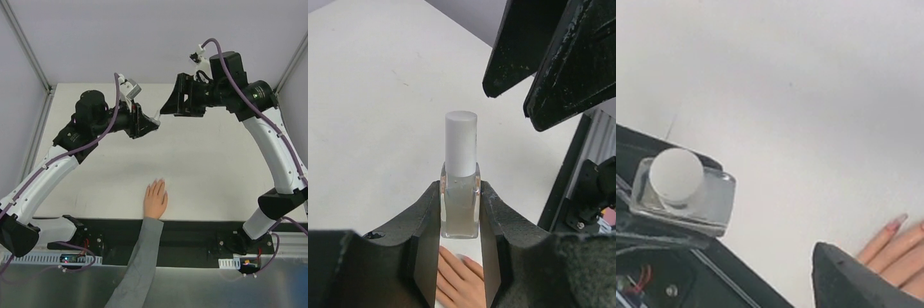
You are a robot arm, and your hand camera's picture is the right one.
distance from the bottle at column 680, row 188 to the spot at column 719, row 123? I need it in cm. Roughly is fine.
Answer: I get 45 centimeters.
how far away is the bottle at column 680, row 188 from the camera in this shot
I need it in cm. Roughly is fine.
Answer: I'd estimate 17 centimeters.
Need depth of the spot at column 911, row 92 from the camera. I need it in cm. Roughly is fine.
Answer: The spot at column 911, row 92 sits about 50 centimeters away.
